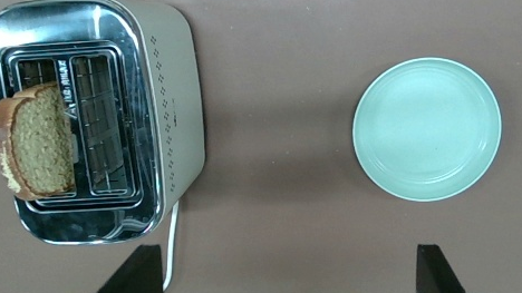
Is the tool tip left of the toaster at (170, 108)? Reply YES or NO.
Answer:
NO
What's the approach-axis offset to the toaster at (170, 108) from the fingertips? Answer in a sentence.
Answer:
Looking down the gripper's axis, the fingertips are behind the toaster at (170, 108) by 302 millimetres.
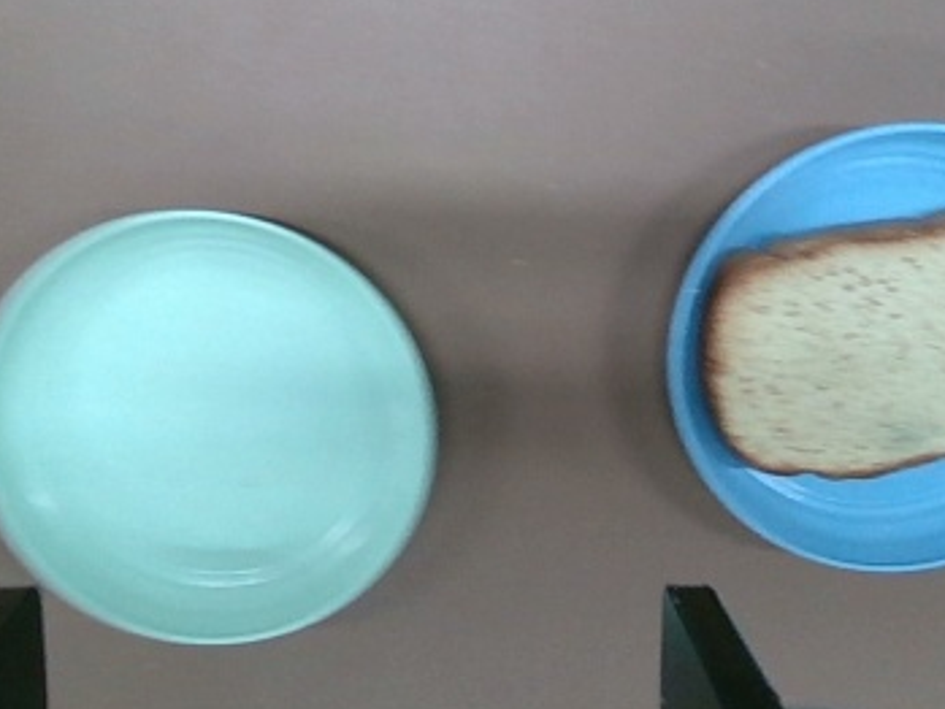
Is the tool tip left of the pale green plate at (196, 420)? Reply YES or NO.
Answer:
NO
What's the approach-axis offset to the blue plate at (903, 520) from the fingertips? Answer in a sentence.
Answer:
Looking down the gripper's axis, the fingertips are behind the blue plate at (903, 520) by 293 millimetres.
